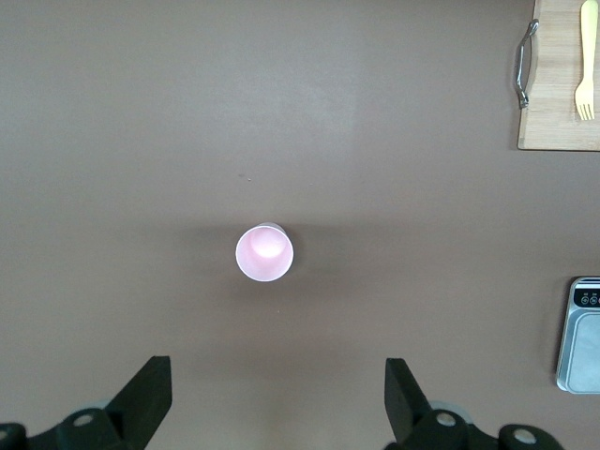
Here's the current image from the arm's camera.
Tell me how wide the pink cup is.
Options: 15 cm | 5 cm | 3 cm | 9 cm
9 cm
